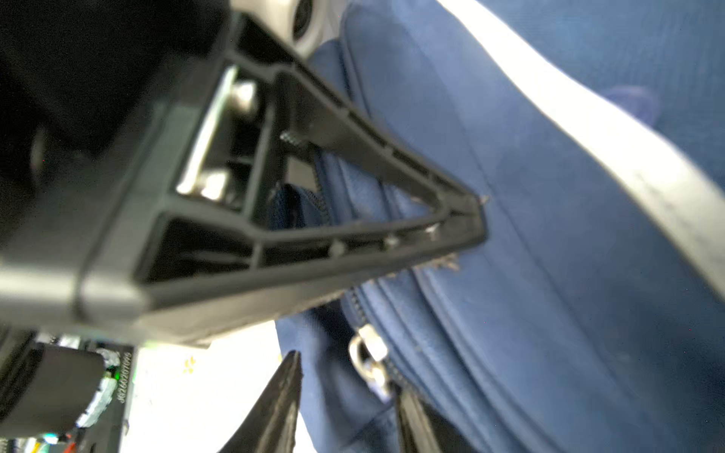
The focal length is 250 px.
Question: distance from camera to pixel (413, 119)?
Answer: 8.0 centimetres

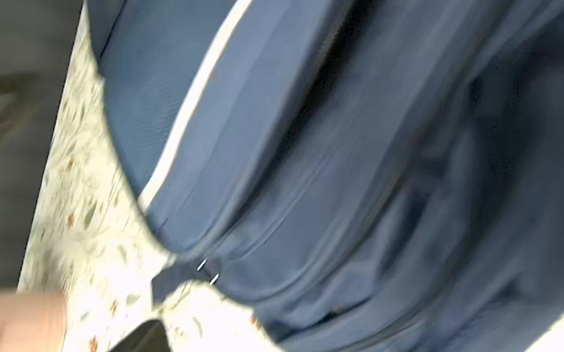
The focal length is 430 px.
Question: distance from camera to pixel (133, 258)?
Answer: 48.4 centimetres

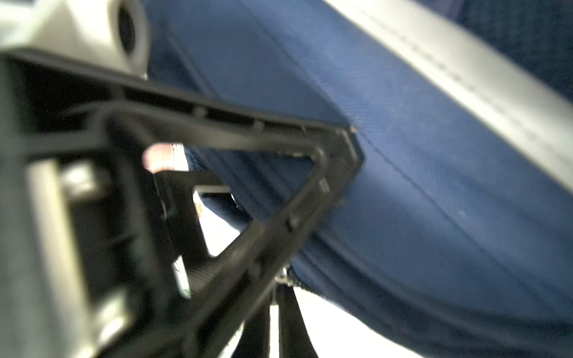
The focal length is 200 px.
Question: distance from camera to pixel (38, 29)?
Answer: 6.1 centimetres

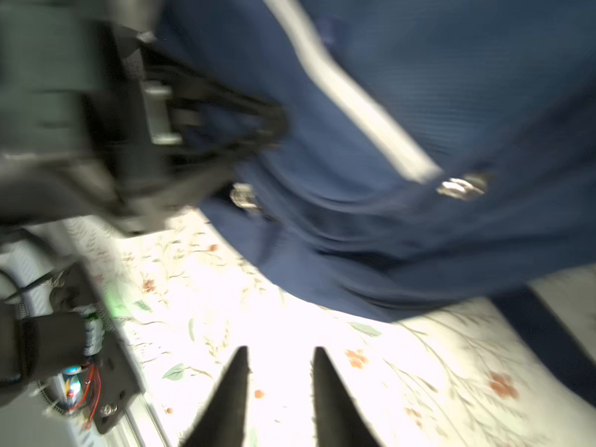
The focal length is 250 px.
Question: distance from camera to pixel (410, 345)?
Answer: 18.8 centimetres

